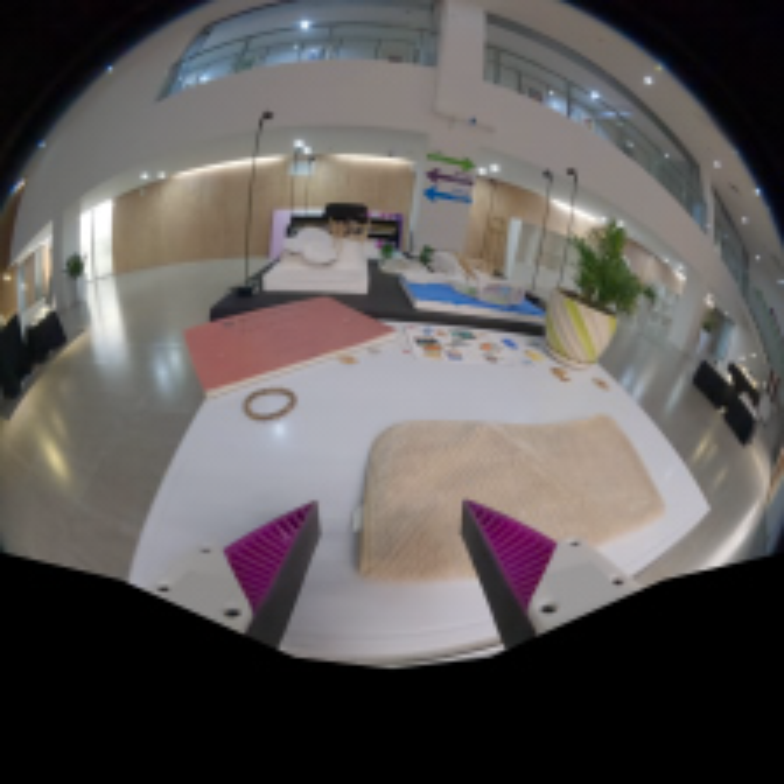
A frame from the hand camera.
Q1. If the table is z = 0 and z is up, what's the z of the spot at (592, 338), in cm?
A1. Roughly 9.0 centimetres

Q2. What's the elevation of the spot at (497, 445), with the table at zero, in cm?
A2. Roughly 1.8 centimetres

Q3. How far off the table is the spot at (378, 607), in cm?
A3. Roughly 0.0 centimetres

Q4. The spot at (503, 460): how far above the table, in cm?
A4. Roughly 1.7 centimetres

